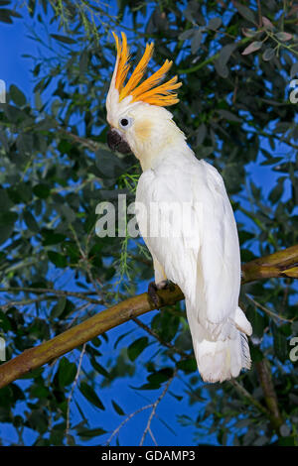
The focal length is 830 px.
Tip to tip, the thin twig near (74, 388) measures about 12.0 centimeters.
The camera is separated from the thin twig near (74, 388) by 107.8 centimeters.
